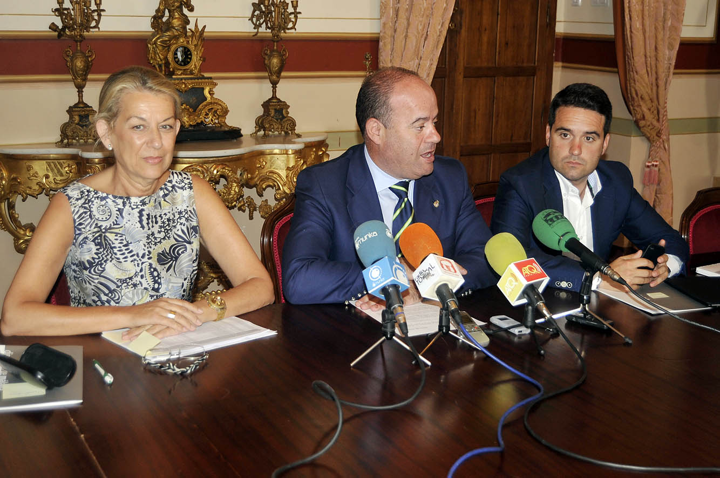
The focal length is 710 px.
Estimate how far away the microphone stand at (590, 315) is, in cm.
188.2
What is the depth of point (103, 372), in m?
1.51
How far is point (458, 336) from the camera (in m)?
1.60
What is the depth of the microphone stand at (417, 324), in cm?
146.9
